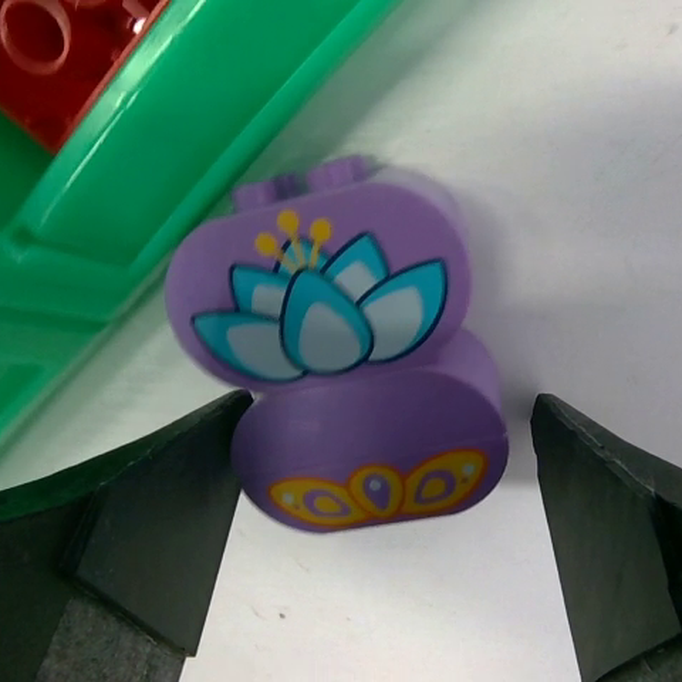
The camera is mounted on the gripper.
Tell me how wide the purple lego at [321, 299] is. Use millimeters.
About 49 millimeters across.
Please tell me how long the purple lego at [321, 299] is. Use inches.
Approximately 2.9 inches.
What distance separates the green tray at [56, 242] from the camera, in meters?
It's 0.095 meters away.
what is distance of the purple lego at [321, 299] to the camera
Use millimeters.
I'd estimate 102 millimeters.
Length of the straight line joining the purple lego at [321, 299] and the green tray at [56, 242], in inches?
Best guess: 1.8 inches.
